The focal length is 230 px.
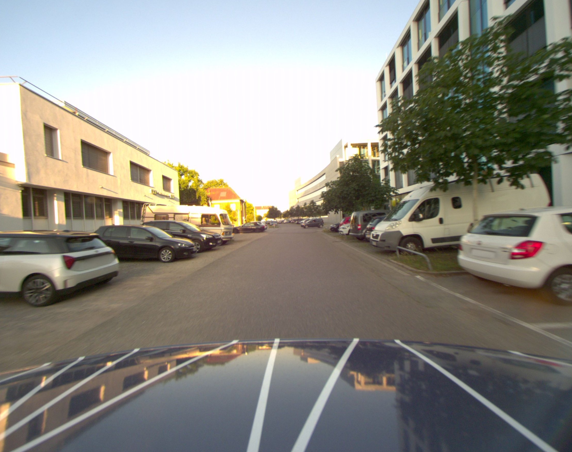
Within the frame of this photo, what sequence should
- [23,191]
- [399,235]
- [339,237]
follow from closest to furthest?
[399,235] → [23,191] → [339,237]

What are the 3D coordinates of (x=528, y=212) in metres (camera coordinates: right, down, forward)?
(7.91, -0.45, 7.95)

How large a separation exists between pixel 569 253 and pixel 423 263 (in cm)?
383

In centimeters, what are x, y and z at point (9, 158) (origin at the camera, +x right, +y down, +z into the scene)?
(-1310, -320, 1050)

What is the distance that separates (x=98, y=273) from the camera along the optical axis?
5305mm

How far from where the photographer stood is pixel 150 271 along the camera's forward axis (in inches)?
321

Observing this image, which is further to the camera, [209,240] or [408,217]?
[209,240]

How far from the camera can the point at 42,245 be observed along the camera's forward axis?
4.53m

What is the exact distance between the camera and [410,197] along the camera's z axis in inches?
374

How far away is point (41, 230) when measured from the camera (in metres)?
12.4

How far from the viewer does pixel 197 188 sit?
4072cm

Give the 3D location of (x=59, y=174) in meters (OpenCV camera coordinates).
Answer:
(-12.72, -2.88, 12.57)

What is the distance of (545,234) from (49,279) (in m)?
8.70

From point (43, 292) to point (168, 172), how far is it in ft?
84.7

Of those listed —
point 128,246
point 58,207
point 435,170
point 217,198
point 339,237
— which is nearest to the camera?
point 435,170

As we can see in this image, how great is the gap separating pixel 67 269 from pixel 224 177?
65.6m

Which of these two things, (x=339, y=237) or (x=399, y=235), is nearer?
(x=399, y=235)

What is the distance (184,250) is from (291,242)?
860 centimetres

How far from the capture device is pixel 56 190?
41.5ft

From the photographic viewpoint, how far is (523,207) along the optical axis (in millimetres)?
7960

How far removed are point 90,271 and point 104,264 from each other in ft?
1.73

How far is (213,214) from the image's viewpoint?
14.7 meters

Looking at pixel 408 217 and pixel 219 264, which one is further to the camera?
pixel 219 264
